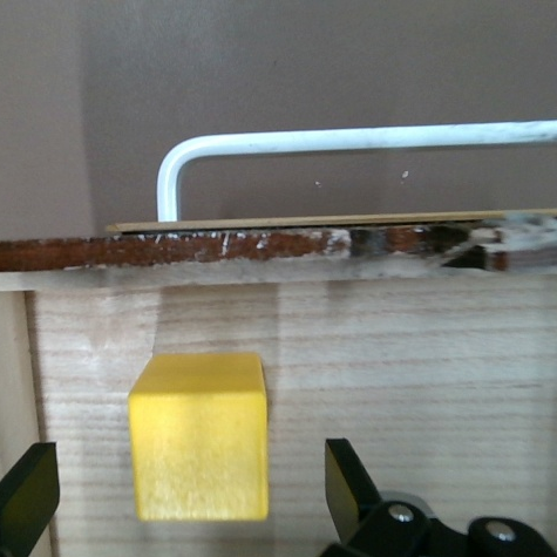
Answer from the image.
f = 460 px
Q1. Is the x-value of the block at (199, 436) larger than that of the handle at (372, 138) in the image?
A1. no

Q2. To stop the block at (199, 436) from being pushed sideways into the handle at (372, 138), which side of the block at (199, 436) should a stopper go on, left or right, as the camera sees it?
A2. right

